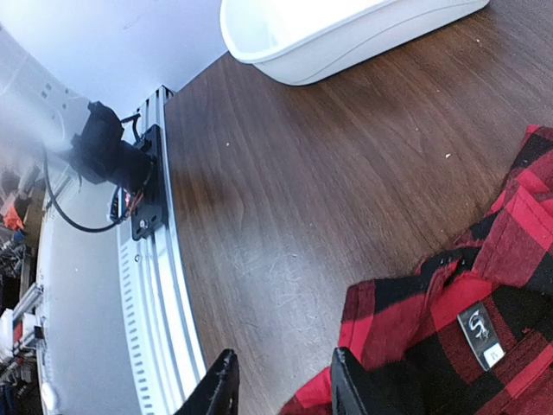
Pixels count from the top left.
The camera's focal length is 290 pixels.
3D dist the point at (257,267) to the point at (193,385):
146 mm
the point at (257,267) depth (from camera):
268 mm
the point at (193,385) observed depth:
255 mm
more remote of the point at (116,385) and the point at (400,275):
The point at (116,385)
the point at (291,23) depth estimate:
377 mm
